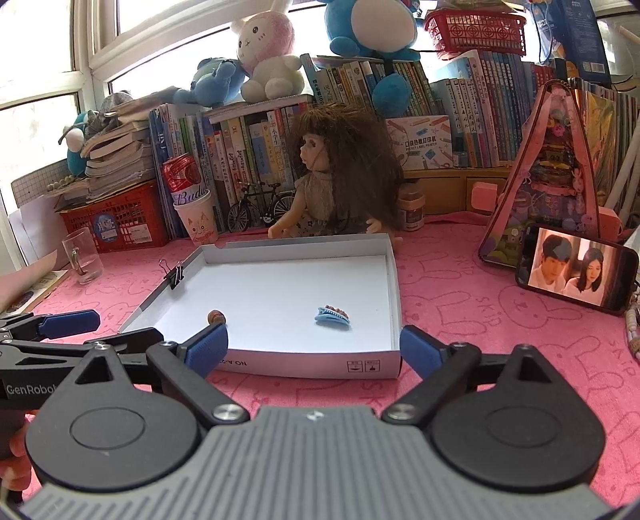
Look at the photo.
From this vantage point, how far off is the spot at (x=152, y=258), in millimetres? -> About 551 mm.
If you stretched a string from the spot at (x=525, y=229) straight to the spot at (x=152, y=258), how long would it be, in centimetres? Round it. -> About 65 cm.
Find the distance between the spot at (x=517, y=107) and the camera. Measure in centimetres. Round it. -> About 43 cm.
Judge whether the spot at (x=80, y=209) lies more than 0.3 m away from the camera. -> Yes.
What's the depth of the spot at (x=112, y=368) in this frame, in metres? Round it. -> About 0.06 m.
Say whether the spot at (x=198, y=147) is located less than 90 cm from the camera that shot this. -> Yes.
